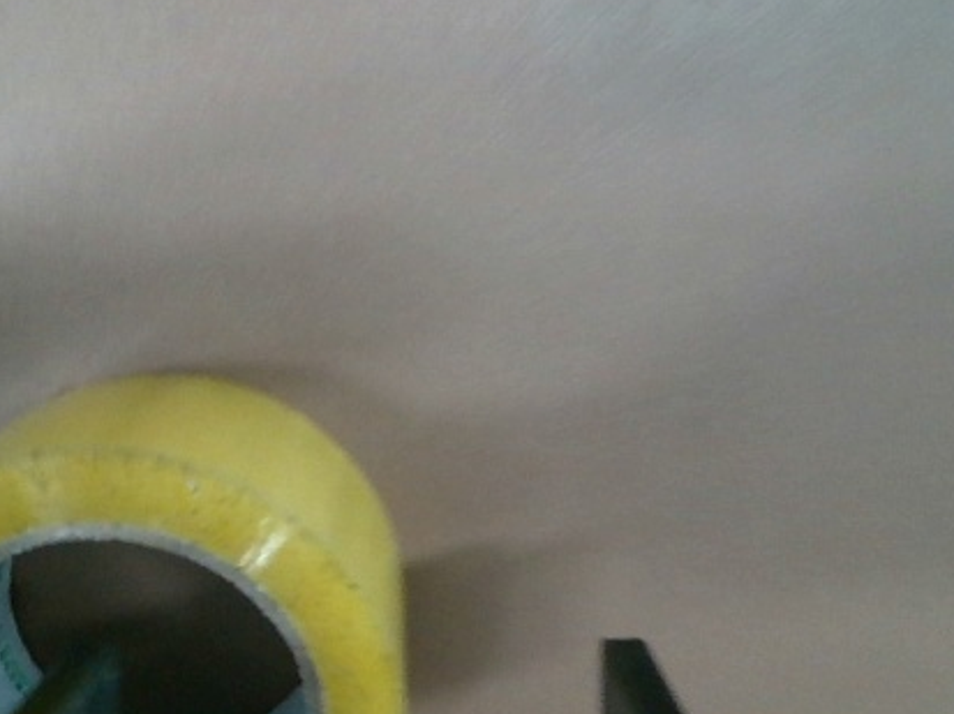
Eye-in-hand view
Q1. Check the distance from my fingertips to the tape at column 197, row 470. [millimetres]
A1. 49 mm.

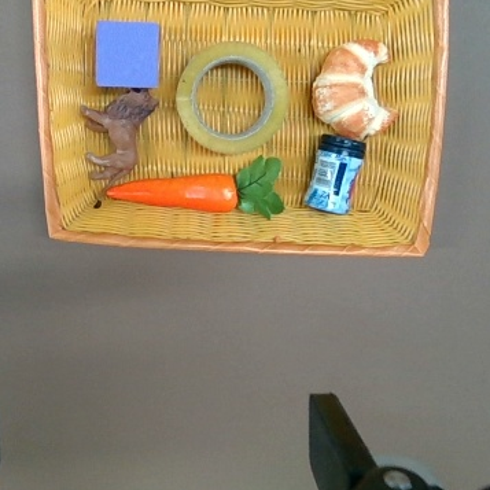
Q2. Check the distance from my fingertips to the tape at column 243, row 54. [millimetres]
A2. 438 mm.

